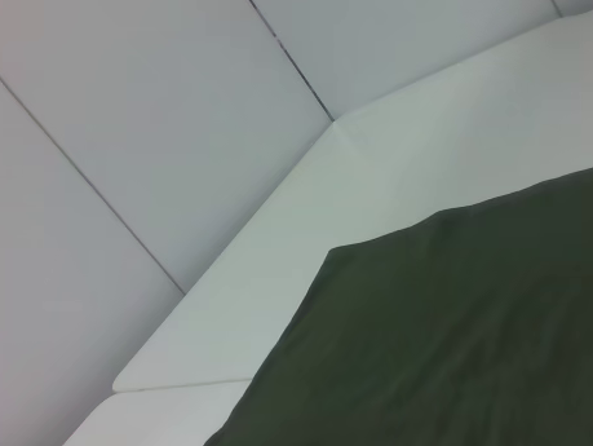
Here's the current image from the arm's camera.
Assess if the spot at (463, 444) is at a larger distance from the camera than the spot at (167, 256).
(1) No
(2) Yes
1
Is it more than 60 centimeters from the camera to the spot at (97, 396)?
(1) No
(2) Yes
2
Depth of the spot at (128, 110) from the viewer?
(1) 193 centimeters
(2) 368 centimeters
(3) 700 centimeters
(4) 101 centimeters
4
